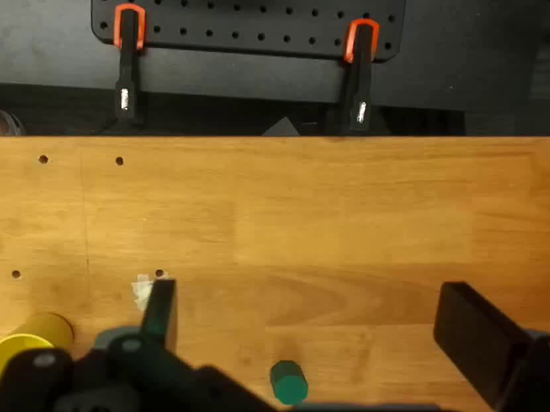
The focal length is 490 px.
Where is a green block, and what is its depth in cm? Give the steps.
Location: (289, 385)
Edges: (272, 387), (304, 377)
Apparent size = √((304 − 272)² + (387 − 377)²) = 34 px
Physical size ≈ 3.8 cm
Distance from the camera = focal length × physical size ÷ apparent size = 490 × 3.8 ÷ 34 = 54.8 cm
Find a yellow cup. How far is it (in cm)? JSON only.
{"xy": [45, 332], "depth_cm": 50.7}
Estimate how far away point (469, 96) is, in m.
0.503
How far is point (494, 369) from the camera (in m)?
0.129
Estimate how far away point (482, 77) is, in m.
0.499
